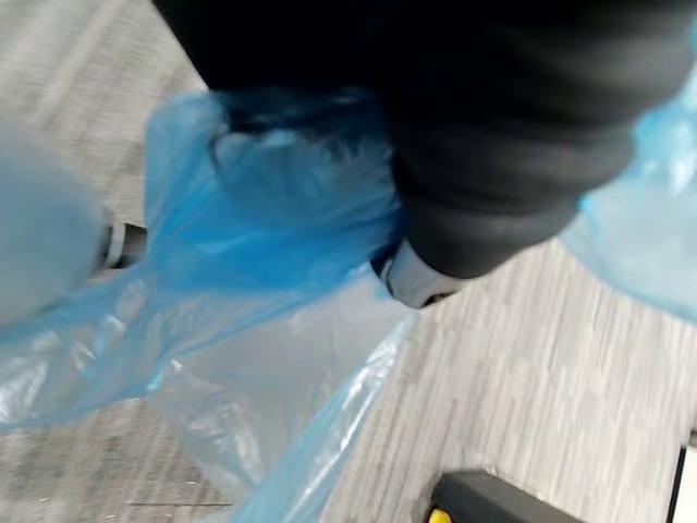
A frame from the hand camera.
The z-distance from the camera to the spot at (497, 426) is 40.7 in.
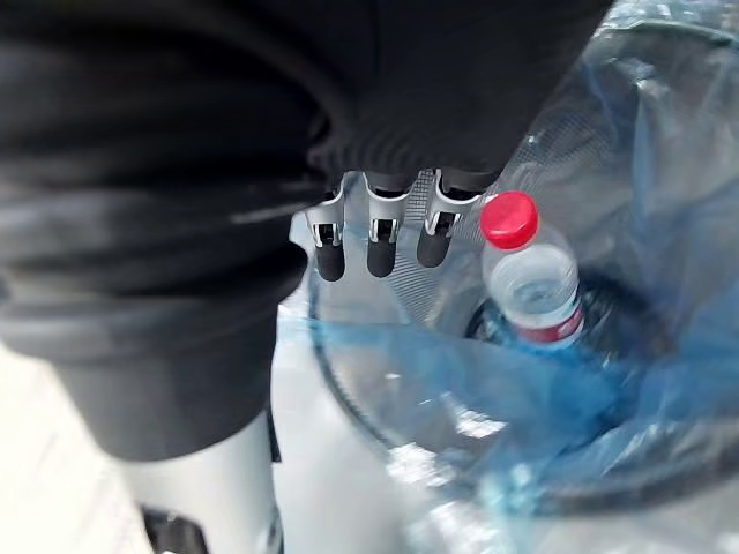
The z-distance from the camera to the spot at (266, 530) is 3.5 in.
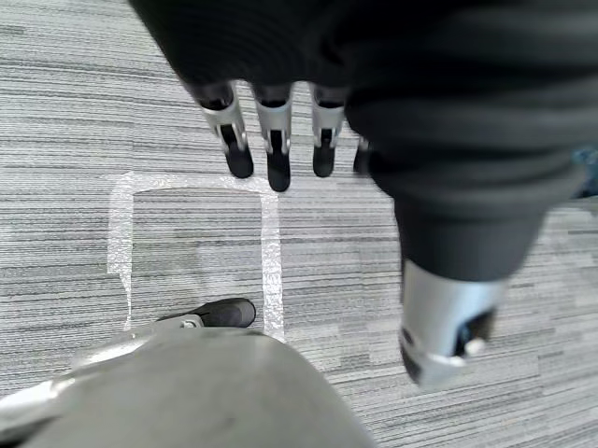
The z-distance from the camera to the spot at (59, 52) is 20.7 in.
